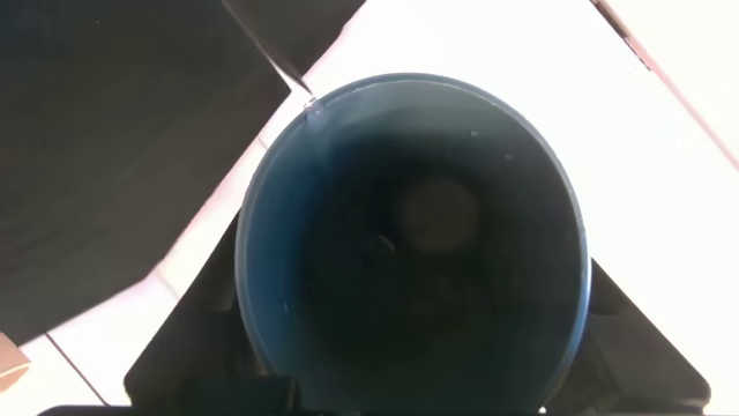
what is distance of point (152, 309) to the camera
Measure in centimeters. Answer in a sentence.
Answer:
The range from the camera to point (152, 309) is 71.4 centimeters.
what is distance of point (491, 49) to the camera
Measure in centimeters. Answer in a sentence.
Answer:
The range from the camera to point (491, 49) is 41.6 centimeters.
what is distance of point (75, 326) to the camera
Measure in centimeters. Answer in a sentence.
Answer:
The range from the camera to point (75, 326) is 62.0 centimeters.
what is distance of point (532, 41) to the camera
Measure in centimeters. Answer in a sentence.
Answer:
The range from the camera to point (532, 41) is 41.1 centimeters.
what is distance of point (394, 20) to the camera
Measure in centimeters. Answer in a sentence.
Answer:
The range from the camera to point (394, 20) is 41.3 centimeters.
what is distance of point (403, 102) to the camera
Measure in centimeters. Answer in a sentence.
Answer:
The range from the camera to point (403, 102) is 8.6 centimeters.
